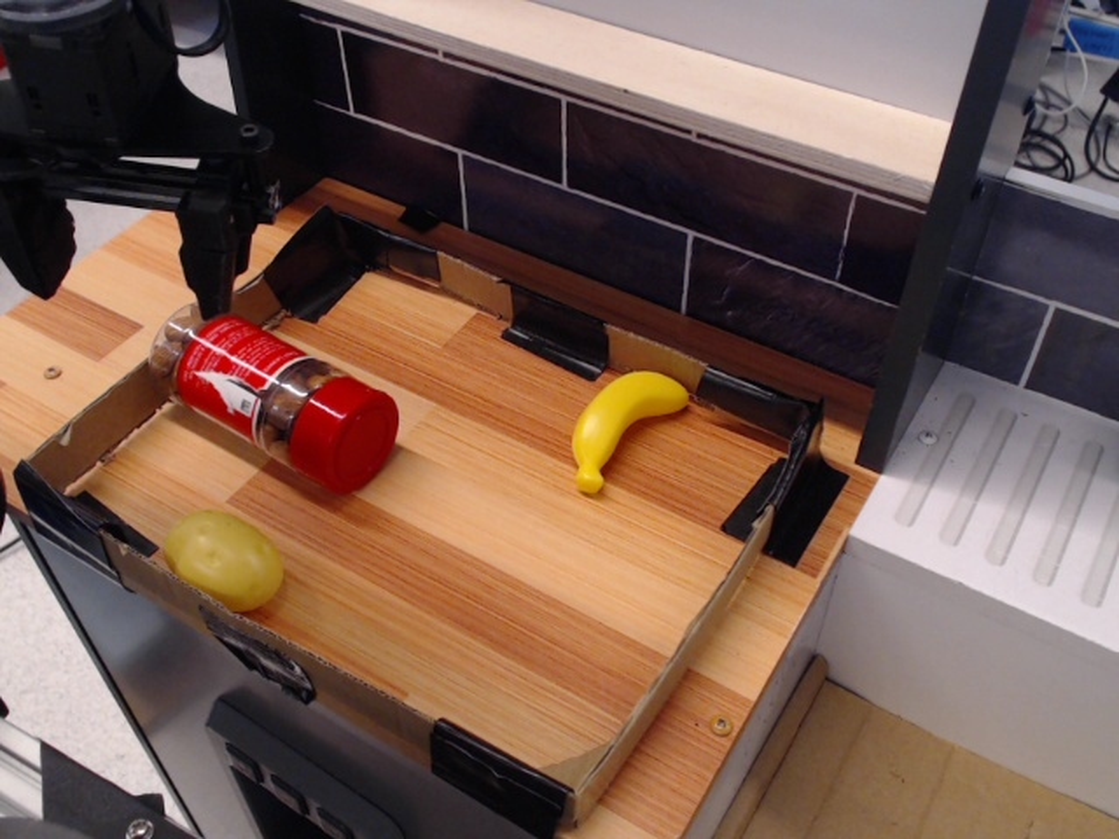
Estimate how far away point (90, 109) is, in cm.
28.4
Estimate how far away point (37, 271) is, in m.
0.34
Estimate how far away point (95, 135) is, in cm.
29.1
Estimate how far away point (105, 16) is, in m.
0.26
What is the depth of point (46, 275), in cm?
34.1
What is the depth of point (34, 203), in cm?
32.7
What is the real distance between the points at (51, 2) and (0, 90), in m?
0.06
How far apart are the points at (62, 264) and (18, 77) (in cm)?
8.6
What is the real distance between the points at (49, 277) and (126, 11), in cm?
10.1
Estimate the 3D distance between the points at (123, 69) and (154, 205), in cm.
4.6
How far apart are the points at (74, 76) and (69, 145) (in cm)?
2.5
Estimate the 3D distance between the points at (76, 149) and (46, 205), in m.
0.05
